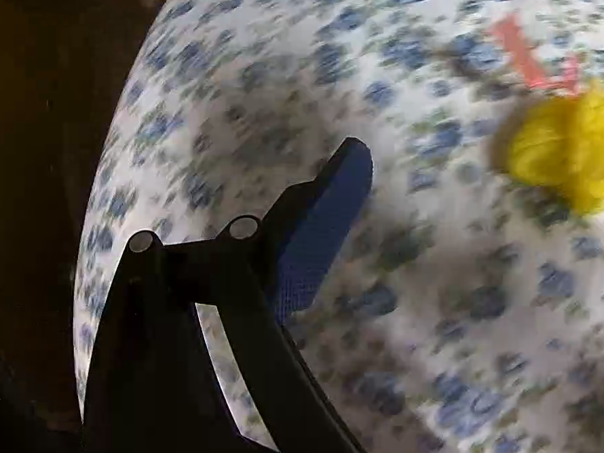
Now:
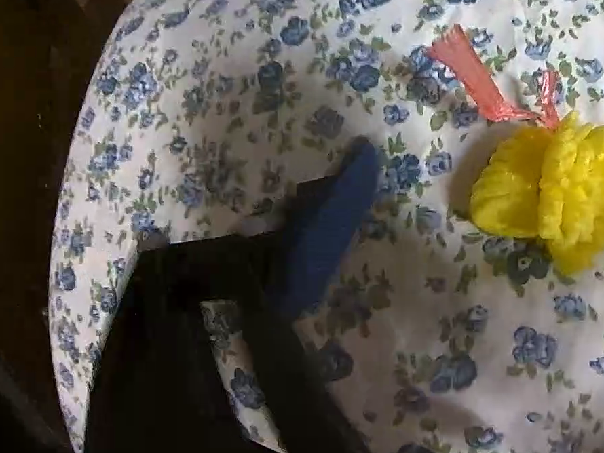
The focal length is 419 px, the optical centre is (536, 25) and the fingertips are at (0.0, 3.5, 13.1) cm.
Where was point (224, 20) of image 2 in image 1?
[282, 6]
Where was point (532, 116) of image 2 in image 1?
[555, 92]
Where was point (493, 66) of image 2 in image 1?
[524, 52]
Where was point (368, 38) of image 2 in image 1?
[414, 26]
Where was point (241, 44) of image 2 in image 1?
[299, 27]
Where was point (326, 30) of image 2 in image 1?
[377, 19]
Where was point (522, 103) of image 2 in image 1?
[549, 80]
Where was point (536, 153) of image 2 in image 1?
[564, 113]
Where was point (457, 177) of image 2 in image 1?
[496, 138]
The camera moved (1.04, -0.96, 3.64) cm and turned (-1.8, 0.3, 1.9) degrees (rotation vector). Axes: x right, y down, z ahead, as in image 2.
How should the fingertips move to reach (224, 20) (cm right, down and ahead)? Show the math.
Match in image 1: (282, 6)
Lens distortion: too large to triangulate
Estimated depth ≈ 16.9 cm
Right of the camera ≈ -15.8 cm
Down from the camera ≈ -0.3 cm
From the fingertips = (right, down, depth) − fingertips = (-15.8, -0.3, 16.9) − (0.0, 3.5, 13.1) = (-15.8, -3.8, 3.8) cm
Between the fingers? no
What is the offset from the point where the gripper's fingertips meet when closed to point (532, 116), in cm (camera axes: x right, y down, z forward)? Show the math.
Match in image 1: (555, 92)
Lens distortion: small
Corrected for the turn = (555, 92) rotated by (1.8, -0.3, -1.9) degrees = (555, 78)
Parallax in y = 78 − 116 = -38 px
Pixels from centre = 78 − 25 = 53 px
Depth = (focal length × move down − pixels from centre × move ahead) ÷ parallax = (419 × (-0.96) − 53 × 3.64) ÷ (-38) = (-402.24 − 192.92) ÷ (-38) = -595.16 ÷ (-38) = 15.7 cm
Right of the camera = (x − centre x) × depth ÷ focal length = (532 − 536) × 15.7 ÷ 419 = -0.1 cm
Down from the camera = (y − centre y) × depth ÷ focal length = (116 − 25) × 15.7 ÷ 419 = 3.4 cm
From the fingertips = (right, down, depth) − fingertips = (-0.1, 3.4, 15.7) − (0.0, 3.5, 13.1) = (-0.1, -0.1, 2.6) cm
Between the fingers? no
